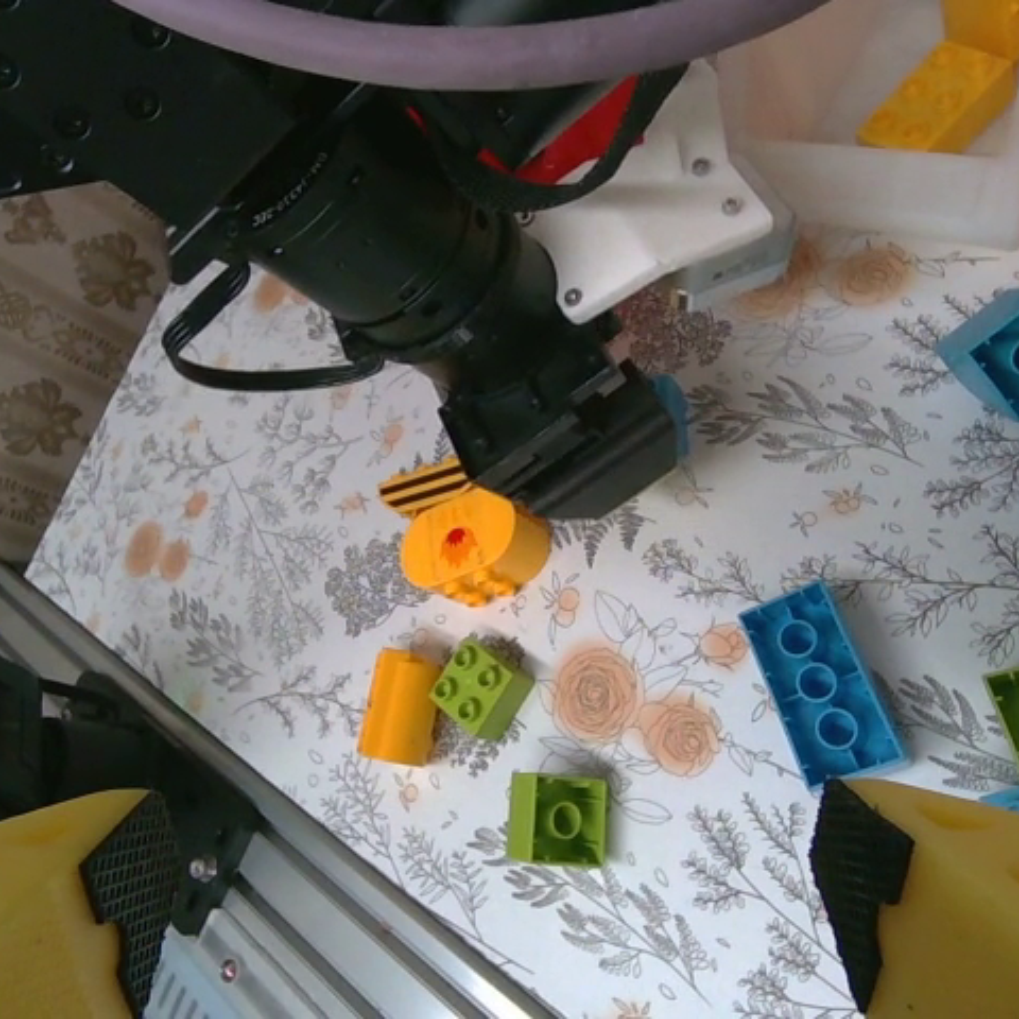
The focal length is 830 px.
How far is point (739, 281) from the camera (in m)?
0.284
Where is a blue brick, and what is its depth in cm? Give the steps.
Location: (833, 716)
Edges: (778, 706), (866, 668)
Span in the image = √((866 − 778)² + (706 − 668)²) = 96 px
Physical span ≈ 3.1 cm
Distance = focal length × physical span ÷ span in the image = 830 × 3.1 ÷ 96 = 26.8 cm
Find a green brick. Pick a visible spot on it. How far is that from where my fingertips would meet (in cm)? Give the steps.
Where the fingertips would meet: pixel (494, 824), depth ≈ 9.3 cm
Green brick: pixel (555, 826), depth ≈ 31.3 cm
Forward = object depth − fingertip depth = 31.3 − 9.3 = 22.0 cm
Right of the fingertips ≈ 2.6 cm
Down from the fingertips ≈ 8.5 cm
Distance = √(forward² + right² + down²) = √(22.0² + 2.6² + 8.5²) = 23.7 cm
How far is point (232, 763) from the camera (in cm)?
44.7
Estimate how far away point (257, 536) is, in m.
0.501
